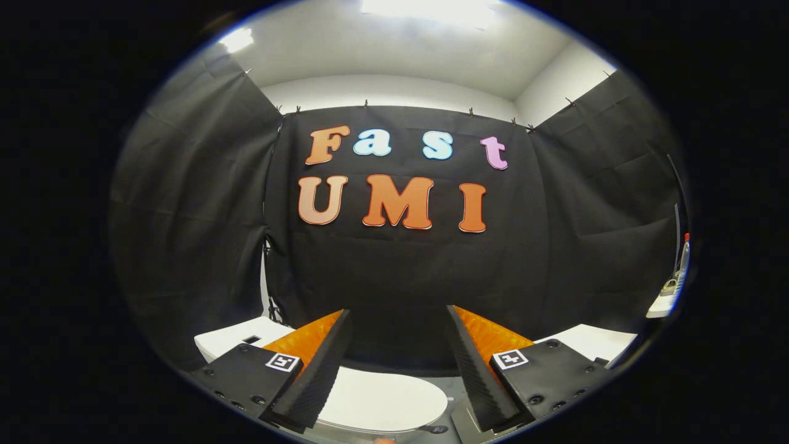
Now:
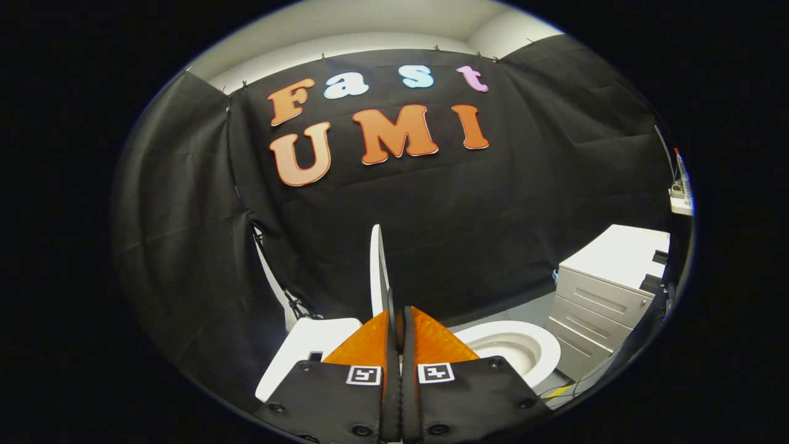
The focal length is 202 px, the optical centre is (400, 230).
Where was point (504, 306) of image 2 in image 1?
[455, 373]
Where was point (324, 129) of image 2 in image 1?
[342, 182]
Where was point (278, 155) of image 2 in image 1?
[302, 191]
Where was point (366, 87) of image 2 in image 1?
[389, 150]
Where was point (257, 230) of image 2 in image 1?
[268, 244]
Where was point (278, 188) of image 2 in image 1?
[295, 217]
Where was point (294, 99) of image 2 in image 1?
[329, 144]
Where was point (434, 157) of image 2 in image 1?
[425, 233]
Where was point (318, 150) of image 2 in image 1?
[332, 199]
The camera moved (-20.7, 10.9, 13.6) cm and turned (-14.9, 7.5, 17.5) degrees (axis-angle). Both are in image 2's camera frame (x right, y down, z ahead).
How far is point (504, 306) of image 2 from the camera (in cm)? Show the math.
Same point in image 1: (455, 373)
Lens distortion: too large to triangulate
Depth by eye ≈ 105.8 cm
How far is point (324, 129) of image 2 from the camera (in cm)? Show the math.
Same point in image 1: (342, 182)
Lens distortion: too large to triangulate
Depth by eye ≈ 79.0 cm
